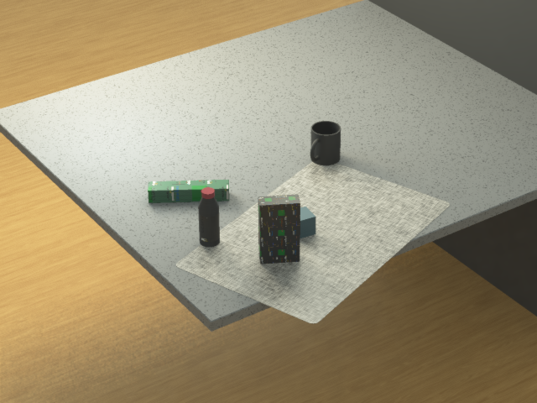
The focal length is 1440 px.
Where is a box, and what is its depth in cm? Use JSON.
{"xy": [279, 229], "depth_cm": 326.7}
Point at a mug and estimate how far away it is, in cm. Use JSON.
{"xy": [325, 143], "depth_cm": 364.8}
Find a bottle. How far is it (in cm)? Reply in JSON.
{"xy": [209, 218], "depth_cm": 333.1}
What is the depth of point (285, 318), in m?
4.311
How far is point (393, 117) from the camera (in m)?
3.899
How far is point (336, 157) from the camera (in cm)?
368.5
